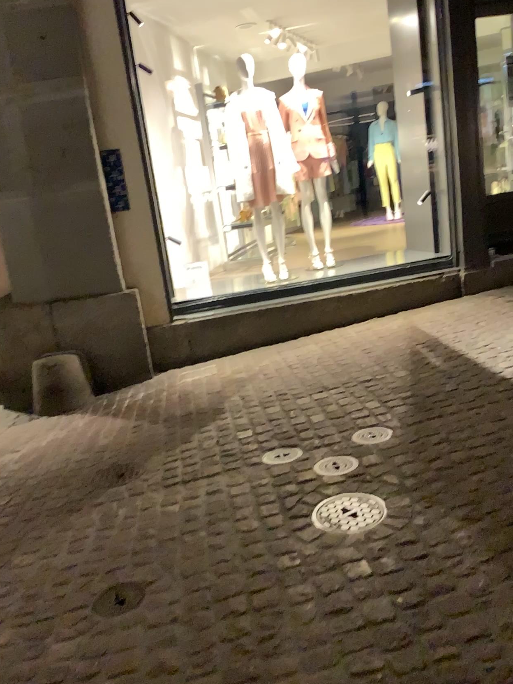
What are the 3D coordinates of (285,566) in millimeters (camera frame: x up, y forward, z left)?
(-795, 2319, -102)

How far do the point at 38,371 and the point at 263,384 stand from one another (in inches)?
69.4

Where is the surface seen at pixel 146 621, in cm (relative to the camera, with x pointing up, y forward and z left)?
(-93, 217, 37)

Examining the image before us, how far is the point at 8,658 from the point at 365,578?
1.20 m

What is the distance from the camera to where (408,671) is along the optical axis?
174cm

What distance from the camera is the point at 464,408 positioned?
133 inches

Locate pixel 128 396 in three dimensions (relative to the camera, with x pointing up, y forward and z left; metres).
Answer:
(-0.40, 4.74, 0.93)

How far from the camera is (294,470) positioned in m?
3.09

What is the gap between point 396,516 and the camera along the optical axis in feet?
8.25

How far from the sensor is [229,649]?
76.8 inches

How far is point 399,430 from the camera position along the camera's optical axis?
130 inches

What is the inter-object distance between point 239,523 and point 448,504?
2.76 ft

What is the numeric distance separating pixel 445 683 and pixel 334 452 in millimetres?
1575

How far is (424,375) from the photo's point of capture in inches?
157

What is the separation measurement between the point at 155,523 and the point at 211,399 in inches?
59.1

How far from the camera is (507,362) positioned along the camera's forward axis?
3831mm

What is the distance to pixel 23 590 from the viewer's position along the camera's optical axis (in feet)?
8.28

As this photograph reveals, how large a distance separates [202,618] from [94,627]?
378 mm
